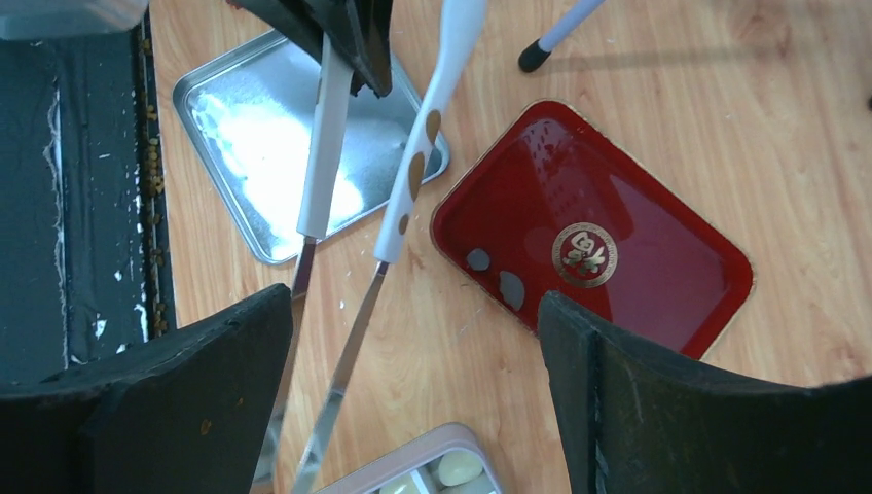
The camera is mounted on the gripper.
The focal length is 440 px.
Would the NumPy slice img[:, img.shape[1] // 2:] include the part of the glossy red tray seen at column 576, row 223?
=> yes
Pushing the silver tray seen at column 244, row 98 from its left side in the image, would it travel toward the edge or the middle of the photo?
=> the middle
